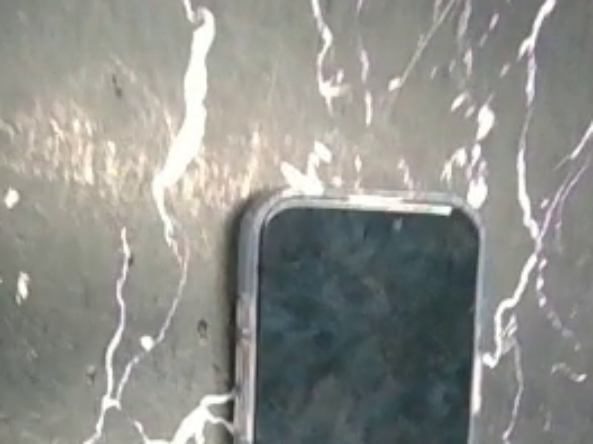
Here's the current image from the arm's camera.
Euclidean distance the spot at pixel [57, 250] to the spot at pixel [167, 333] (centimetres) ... 3.8
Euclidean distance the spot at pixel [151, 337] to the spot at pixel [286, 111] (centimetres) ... 7.5
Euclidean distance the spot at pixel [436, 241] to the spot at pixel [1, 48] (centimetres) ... 13.2
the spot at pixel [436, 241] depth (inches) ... 11.4
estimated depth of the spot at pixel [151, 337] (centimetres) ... 27.0
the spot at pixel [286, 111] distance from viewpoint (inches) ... 11.2
